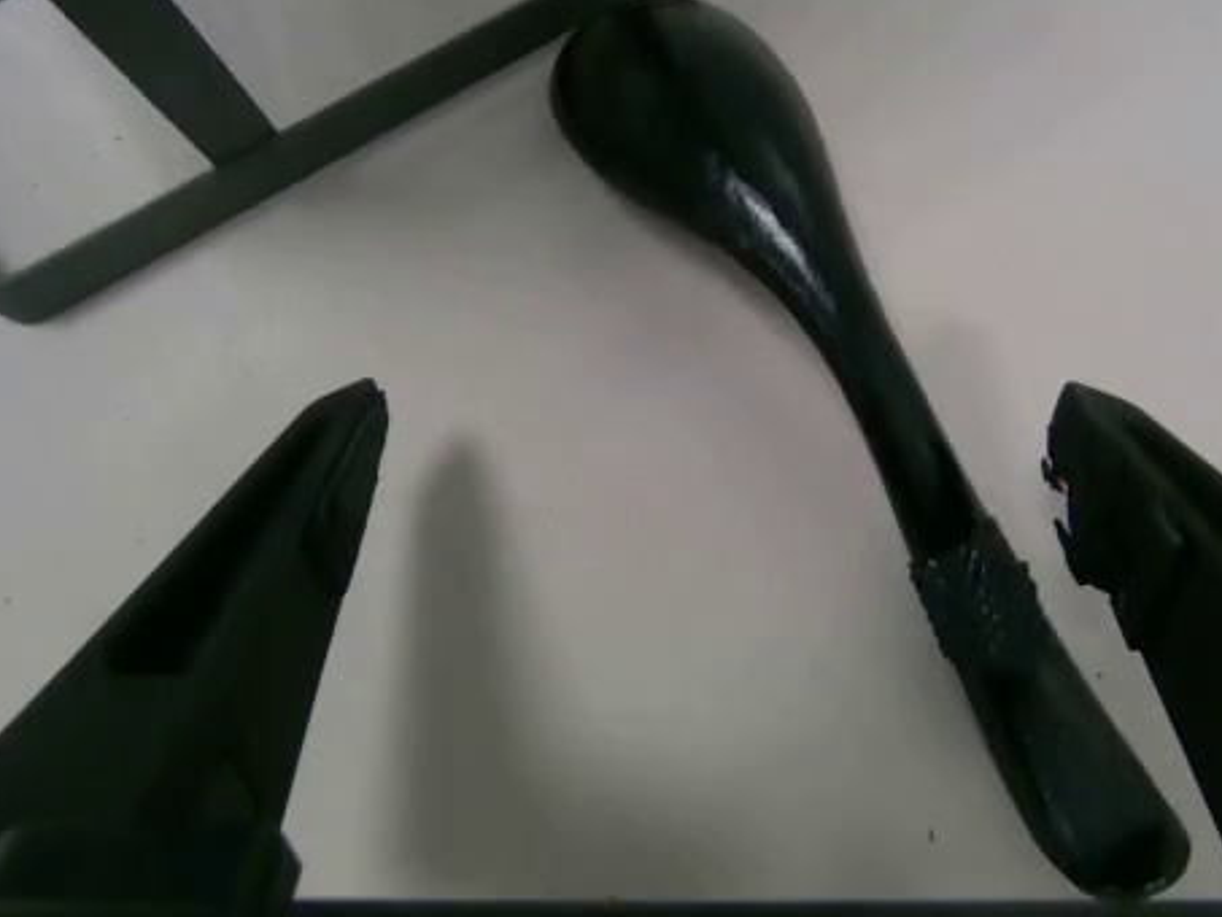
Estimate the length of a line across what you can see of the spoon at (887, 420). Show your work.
True size: about 16.0 cm
Edge pixels: (614, 11), (1184, 866)
Size in pixels = sqrt((1184 - 614)^2 + (866 - 11)^2) = 1028 px
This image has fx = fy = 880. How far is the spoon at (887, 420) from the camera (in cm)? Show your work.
Depth = focal length * true size / size in pixels = 880 * 16.0 / 1028 = 13.7 cm
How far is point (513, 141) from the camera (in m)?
0.17
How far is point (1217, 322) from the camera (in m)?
0.16
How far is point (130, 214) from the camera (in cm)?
15.1
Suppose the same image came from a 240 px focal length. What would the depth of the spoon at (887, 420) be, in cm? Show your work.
Depth = focal length * true size / size in pixels = 240 * 16.0 / 1028 = 3.7 cm
